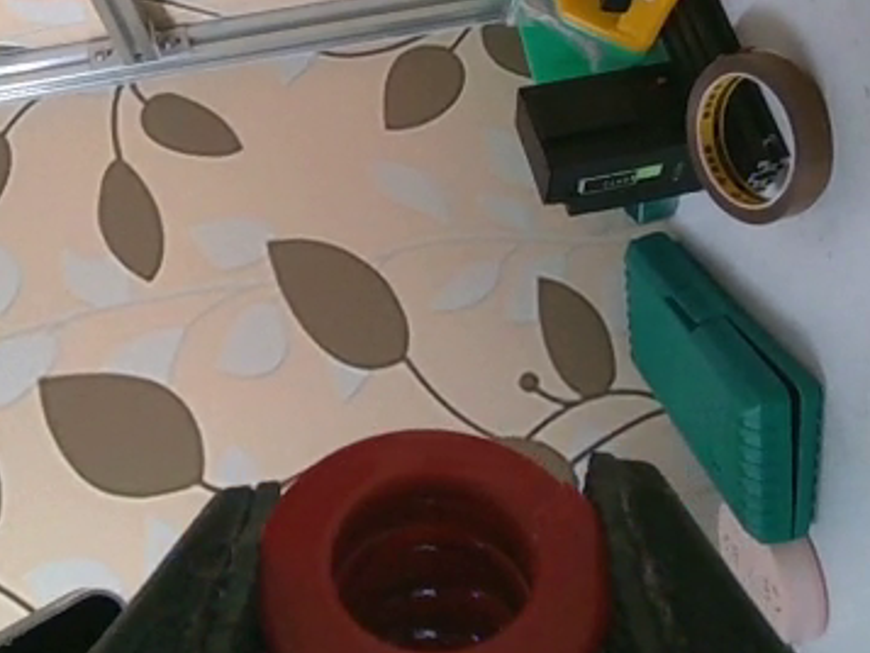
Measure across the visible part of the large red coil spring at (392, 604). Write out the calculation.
Real size ≈ 2.8 cm
Opposite edges: (261, 604), (608, 604)
Apparent size = 608 - 261 = 347 px
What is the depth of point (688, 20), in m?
0.616
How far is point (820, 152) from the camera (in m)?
0.509
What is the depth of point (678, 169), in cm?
66.3
